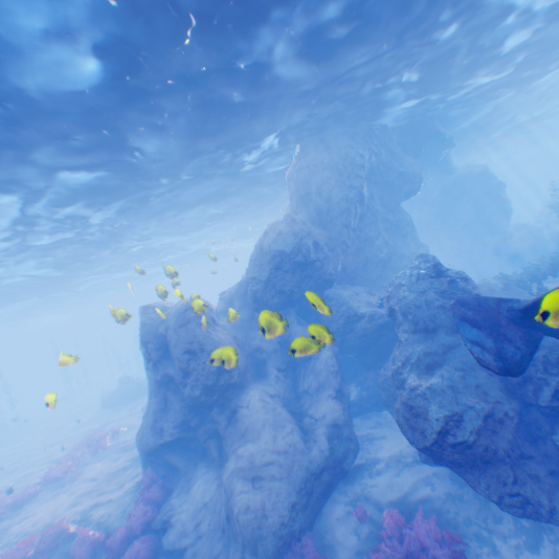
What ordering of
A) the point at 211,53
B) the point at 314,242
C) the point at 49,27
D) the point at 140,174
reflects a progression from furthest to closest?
the point at 140,174 > the point at 314,242 > the point at 211,53 > the point at 49,27

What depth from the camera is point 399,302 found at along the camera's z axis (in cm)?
1119

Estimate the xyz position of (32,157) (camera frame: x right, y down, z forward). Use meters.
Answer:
(-8.40, -4.18, 11.67)

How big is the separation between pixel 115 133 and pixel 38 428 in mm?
35112

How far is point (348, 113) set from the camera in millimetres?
16676

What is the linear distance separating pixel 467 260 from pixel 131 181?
2910 cm

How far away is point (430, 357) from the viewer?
9.59m

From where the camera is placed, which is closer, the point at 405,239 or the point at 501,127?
the point at 405,239

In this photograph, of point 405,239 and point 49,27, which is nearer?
point 49,27

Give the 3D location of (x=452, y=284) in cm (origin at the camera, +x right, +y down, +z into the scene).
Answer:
(572, 15, 1084)

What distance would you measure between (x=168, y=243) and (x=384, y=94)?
23.0 meters

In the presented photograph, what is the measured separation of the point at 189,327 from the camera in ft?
38.3

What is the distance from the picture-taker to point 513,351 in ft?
22.3

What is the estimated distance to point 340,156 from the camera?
56.7ft

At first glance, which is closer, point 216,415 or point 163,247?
point 216,415

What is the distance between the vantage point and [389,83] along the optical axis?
14945mm

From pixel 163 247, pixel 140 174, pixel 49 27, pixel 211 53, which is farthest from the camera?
pixel 163 247

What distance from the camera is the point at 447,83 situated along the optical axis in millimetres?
17071

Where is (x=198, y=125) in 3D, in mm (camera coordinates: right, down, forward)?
(-3143, -6033, 13103)

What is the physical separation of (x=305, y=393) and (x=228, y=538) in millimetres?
4952

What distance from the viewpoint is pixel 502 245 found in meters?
28.7

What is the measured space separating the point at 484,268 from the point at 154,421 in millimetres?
28033

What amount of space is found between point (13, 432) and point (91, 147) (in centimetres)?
3933
